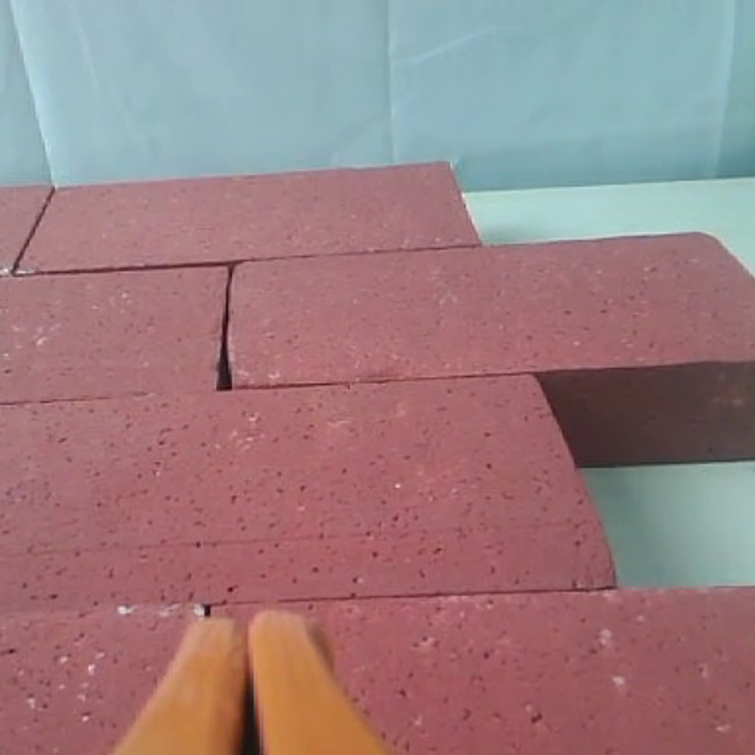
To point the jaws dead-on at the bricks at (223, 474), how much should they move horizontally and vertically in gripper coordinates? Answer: The gripper should go 0.009 meters left and 0.064 meters down.
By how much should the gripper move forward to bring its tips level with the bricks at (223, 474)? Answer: Estimated 0.217 meters.
